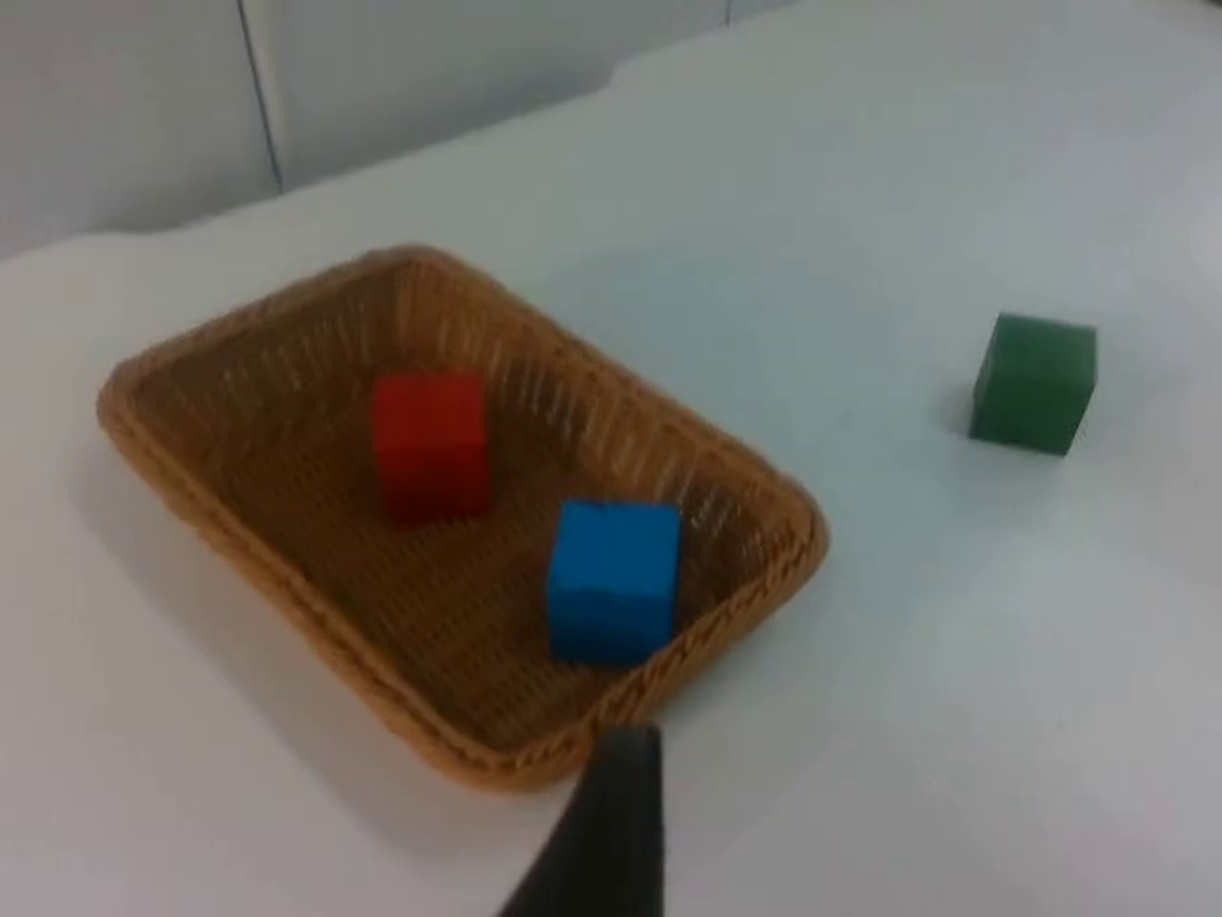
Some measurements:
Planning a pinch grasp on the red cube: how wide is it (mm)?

Roughly 49 millimetres

